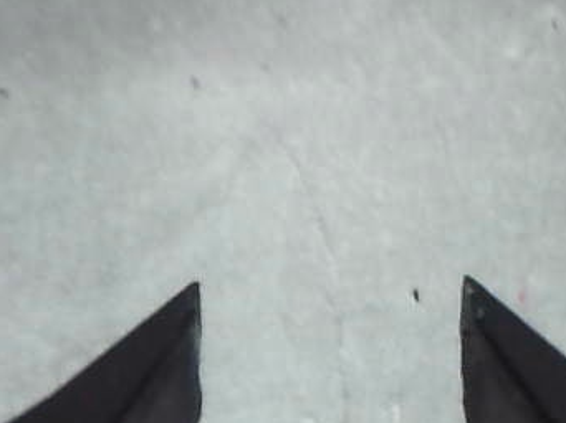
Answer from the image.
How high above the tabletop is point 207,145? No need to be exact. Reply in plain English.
Its height is 0 inches.
